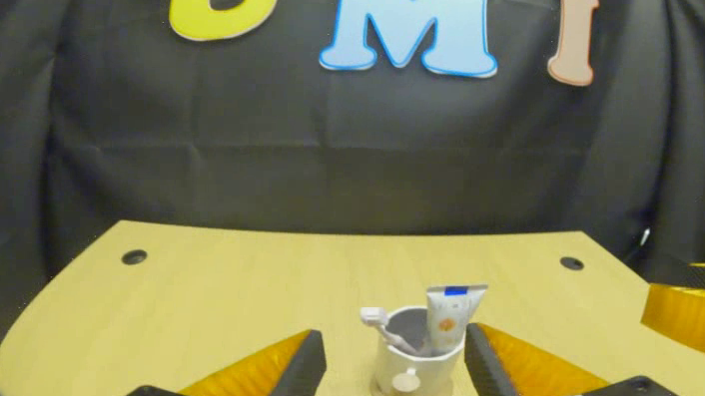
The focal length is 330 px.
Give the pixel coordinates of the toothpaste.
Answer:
[451,315]

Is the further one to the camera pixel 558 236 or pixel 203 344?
pixel 558 236

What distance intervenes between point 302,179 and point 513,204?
46.2 centimetres

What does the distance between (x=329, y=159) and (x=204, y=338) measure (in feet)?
1.44

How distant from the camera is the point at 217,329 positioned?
1.213 feet

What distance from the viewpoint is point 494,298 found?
0.43 metres

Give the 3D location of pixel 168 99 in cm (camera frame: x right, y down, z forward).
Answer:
(-41.8, -24.7, 60.1)

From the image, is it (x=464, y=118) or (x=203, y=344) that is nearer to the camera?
(x=203, y=344)

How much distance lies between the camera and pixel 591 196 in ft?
1.93

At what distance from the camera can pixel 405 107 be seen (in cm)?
59.9

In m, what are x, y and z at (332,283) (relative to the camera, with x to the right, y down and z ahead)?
(-0.034, 0.152, 0.484)

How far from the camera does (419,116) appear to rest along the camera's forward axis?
0.60 meters

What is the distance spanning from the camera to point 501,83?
56.2 cm

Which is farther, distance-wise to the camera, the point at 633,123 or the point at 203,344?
the point at 633,123

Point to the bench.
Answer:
[224, 297]

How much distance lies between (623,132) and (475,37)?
1.360 feet

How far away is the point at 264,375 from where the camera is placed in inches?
3.47

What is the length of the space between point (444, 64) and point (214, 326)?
2.075 feet

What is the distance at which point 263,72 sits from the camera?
0.59 meters
